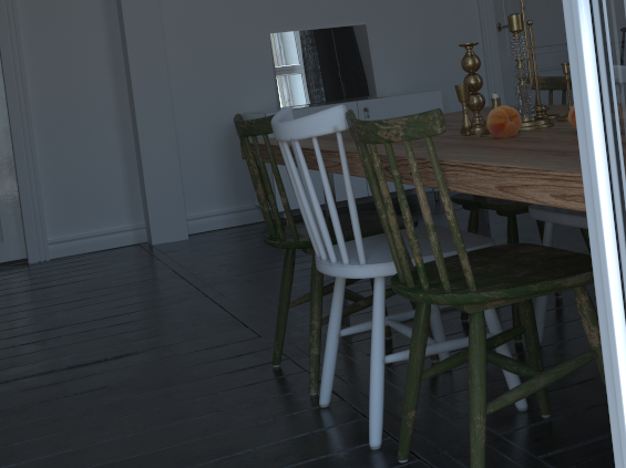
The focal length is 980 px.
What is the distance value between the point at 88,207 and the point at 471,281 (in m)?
4.60

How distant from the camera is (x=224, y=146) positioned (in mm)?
6480

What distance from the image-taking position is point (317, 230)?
2.55 meters

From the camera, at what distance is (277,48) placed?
6.50 m

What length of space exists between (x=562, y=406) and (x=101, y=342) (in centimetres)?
201

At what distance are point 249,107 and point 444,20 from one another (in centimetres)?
158

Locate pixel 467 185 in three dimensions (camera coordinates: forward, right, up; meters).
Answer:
(1.87, 0.30, 0.09)

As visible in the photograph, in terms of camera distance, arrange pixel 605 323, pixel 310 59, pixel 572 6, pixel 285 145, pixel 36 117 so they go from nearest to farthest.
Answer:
pixel 572 6
pixel 605 323
pixel 285 145
pixel 36 117
pixel 310 59

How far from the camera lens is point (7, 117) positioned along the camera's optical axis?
20.0 feet

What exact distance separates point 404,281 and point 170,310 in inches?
91.1

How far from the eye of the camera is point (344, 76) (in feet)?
21.8

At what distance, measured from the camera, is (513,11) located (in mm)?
7108

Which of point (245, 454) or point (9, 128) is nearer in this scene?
point (245, 454)

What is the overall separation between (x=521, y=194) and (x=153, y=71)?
470 cm

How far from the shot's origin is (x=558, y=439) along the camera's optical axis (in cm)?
233

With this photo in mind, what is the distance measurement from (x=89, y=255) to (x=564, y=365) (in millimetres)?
4511

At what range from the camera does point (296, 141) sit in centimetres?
243

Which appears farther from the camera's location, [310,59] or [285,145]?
[310,59]

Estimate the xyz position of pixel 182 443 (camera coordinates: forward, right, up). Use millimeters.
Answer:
(2715, -337, -541)

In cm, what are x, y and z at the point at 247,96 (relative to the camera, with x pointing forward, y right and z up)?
(649, -43, 91)

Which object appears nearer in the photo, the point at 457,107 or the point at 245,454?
the point at 245,454

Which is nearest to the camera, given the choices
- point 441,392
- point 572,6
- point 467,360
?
point 572,6

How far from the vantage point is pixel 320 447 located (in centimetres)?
253
